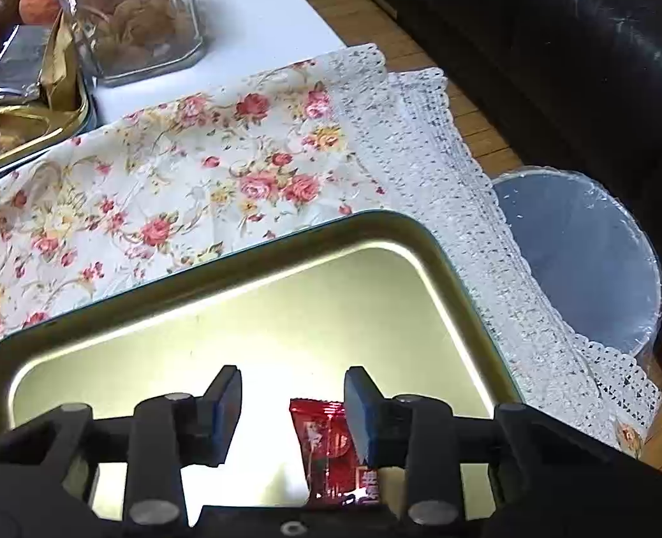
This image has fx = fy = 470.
[request] Find the distance between the surface at (386, 143) and the camera.
A: 0.595 metres
B: 0.988 metres
C: 0.358 metres
D: 0.215 metres
[reply] C: 0.358 metres
[request] Estimate the distance from the camera to the surface at (647, 278).
A: 1.668 metres
B: 0.372 metres
C: 0.787 metres
D: 3.532 metres
[reply] B: 0.372 metres
[request] How much extra distance from the camera does the surface at (581, 92) have compared with the surface at (161, 443)?
A: 0.225 metres
B: 0.425 metres
[reply] B: 0.425 metres
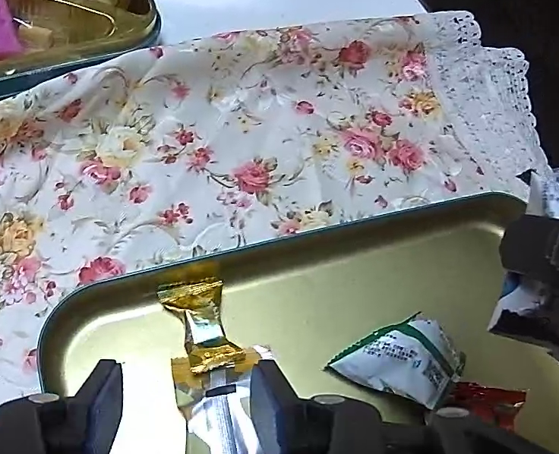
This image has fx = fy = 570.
[request] Find the distance between the surface at (386, 36) and the camera.
A: 0.089 metres
B: 0.043 metres
C: 0.186 metres
D: 0.387 metres
[reply] D: 0.387 metres
[request] Estimate the distance from the camera to the surface at (291, 443).
A: 0.098 metres
B: 0.024 metres
C: 0.200 metres
D: 0.049 metres
[reply] A: 0.098 metres
